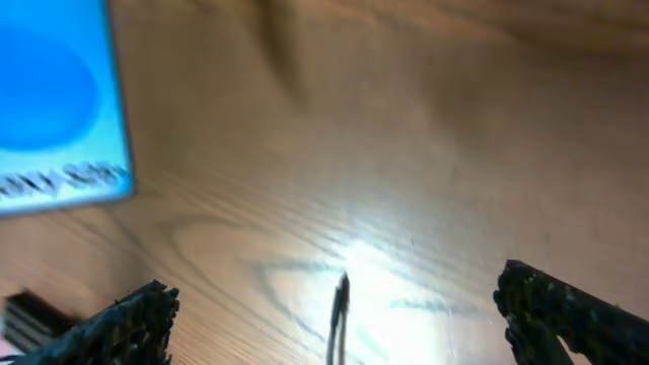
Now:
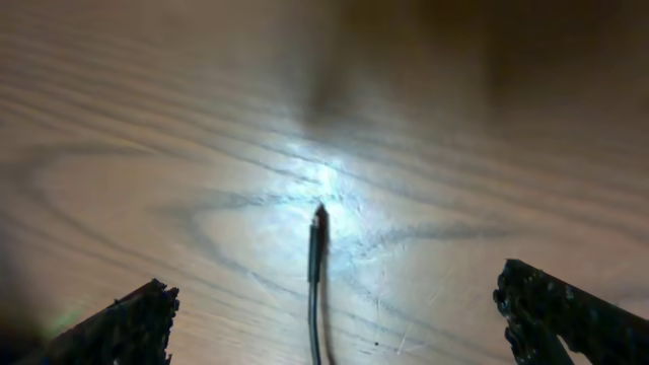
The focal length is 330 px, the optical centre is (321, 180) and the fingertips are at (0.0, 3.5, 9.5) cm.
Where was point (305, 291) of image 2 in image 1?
[329, 337]
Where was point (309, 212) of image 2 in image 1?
[337, 278]
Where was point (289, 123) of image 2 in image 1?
[333, 220]
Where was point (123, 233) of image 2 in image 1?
[217, 276]
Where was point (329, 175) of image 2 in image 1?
[353, 256]
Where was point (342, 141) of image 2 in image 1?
[363, 235]
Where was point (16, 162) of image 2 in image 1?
[168, 222]
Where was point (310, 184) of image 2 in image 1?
[341, 259]
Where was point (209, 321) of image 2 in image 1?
[260, 352]
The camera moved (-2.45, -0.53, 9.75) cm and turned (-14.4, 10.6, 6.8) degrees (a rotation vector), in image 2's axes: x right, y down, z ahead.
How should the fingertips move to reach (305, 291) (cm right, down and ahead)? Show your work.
In image 1: (329, 337)
Lens distortion: small
With the camera's turn undone = (329, 337) rotated by (14.4, -10.6, -6.8) degrees = (282, 247)
Shift in y = 247 - 291 = -44 px
Pixels from centre = 247 - 180 = 67 px
Depth = (focal length · move down - pixels from centre · move ahead) / shift = (330 · (-0.53) - 67 · 9.75) / (-44) = (-174.9 - 653.25) / (-44) = -828.15 / (-44) = 18.8 cm
Right of the camera = (x - centre x) · depth / focal length = (305 - 321) · 18.8 / 330 = -0.9 cm
Down from the camera = (y - centre y) · depth / focal length = (291 - 180) · 18.8 / 330 = 6.3 cm
Offset = (right, down, depth) - fingertips = (-0.9, 6.3, 18.8) - (0.0, 3.5, 9.5) = (-0.9, 2.8, 9.3) cm
Between the fingers? no
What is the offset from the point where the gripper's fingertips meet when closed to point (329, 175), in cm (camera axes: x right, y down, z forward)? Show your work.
In image 1: (353, 256)
Lens distortion: small
With the camera's turn undone = (353, 256) rotated by (14.4, -10.6, -6.8) degrees = (295, 171)
Shift in x = 295 - 329 = -34 px
Pixels from centre = 295 - 321 = -26 px
Depth = (focal length · move right - pixels from centre · move ahead) / shift = (330 · (-2.45) - (-26) · 9.75) / (-34) = (-808.5 - (-253.5)) / (-34) = -555 / (-34) = 16.3 cm
Right of the camera = (x - centre x) · depth / focal length = (329 - 321) · 16.3 / 330 = 0.4 cm
Down from the camera = (y - centre y) · depth / focal length = (175 - 180) · 16.3 / 330 = -0.2 cm
Offset = (right, down, depth) - fingertips = (0.4, -0.2, 16.3) - (0.0, 3.5, 9.5) = (0.4, -3.7, 6.8) cm
Between the fingers? no
